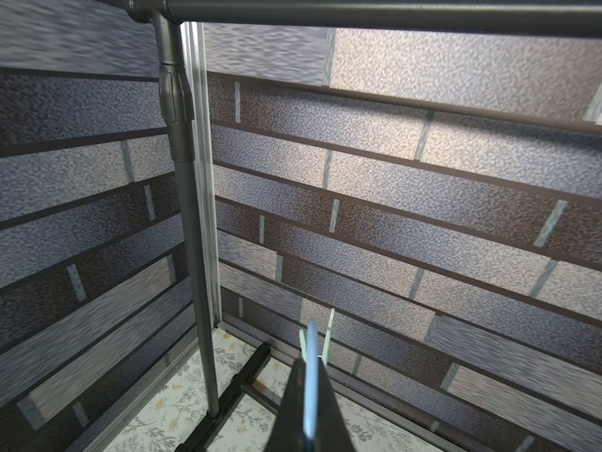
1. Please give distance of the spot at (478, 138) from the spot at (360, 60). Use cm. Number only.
21.0
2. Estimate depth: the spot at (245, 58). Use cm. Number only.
47.0
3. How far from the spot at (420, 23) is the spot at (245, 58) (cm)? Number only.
39.9
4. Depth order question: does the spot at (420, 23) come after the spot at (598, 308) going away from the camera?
no
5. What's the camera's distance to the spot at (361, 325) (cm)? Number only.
59.2
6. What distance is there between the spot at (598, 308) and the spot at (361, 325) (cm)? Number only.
39.3
